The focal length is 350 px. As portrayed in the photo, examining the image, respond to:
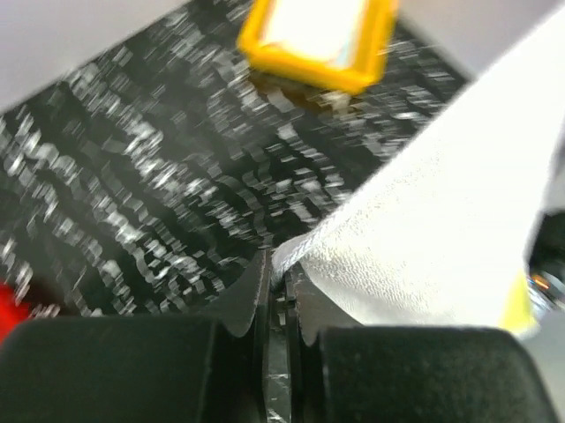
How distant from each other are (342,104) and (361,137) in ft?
0.24

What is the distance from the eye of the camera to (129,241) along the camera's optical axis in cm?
53.9

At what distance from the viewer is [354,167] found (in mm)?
617

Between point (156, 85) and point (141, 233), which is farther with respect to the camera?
point (156, 85)

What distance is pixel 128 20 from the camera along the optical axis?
62.1 centimetres

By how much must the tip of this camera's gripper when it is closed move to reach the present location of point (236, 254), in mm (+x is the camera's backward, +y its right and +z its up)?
(-404, -74, -44)

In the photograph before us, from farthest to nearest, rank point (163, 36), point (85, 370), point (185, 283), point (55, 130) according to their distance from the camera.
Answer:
1. point (163, 36)
2. point (55, 130)
3. point (185, 283)
4. point (85, 370)

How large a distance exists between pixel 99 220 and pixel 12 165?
6.76 inches

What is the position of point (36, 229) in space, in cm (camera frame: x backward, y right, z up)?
(-52.8, -38.4, -2.3)

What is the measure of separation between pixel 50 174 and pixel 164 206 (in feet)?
0.63

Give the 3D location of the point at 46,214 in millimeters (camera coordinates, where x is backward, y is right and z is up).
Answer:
(-536, -374, 0)

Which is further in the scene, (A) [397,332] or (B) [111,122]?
(B) [111,122]

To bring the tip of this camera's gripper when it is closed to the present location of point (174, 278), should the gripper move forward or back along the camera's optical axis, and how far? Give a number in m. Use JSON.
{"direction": "forward", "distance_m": 0.383}

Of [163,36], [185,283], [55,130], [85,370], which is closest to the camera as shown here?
[85,370]

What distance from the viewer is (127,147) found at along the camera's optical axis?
581mm

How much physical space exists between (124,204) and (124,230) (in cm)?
4.4

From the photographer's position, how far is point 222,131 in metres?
0.61

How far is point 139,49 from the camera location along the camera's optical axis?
63.4 centimetres

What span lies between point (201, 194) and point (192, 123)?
13.3 cm

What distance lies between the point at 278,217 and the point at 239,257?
0.09 m

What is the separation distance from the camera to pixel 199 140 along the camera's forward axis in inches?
23.56

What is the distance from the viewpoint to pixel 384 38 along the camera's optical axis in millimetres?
641

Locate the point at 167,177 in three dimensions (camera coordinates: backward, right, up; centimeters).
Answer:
(-57.4, -19.5, 6.2)

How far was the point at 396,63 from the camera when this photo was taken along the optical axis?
691 millimetres

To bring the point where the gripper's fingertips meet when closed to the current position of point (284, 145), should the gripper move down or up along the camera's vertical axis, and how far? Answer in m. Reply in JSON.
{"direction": "up", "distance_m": 0.142}

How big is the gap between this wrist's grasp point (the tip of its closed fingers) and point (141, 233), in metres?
0.45
